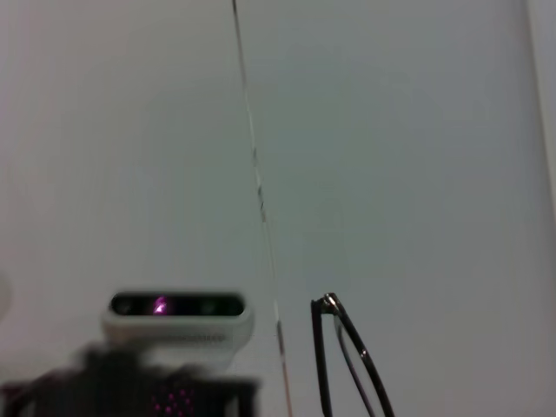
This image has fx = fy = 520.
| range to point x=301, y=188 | 23 in |
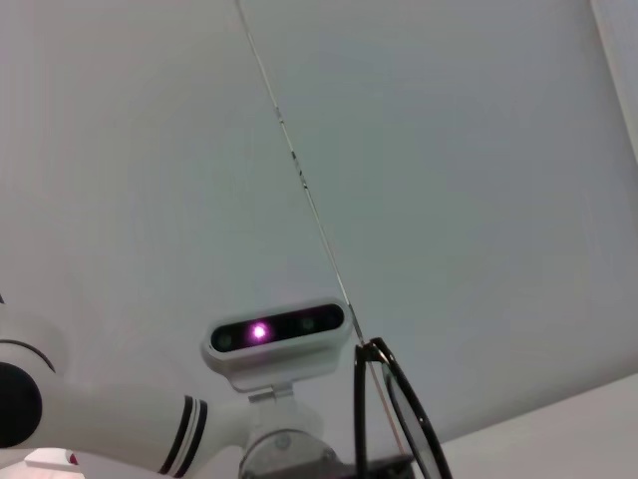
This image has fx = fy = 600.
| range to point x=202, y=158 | 28 in |
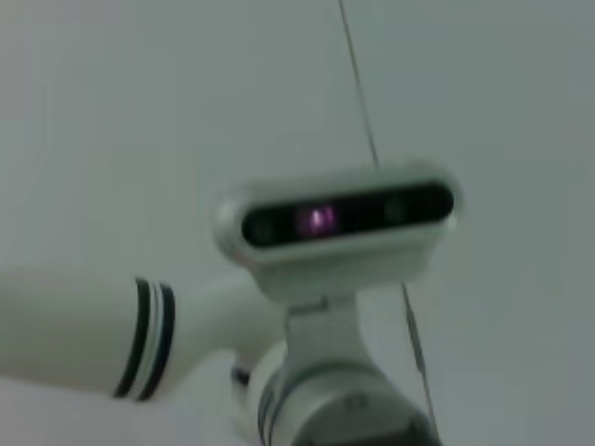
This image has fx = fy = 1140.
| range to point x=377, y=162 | 32 in |
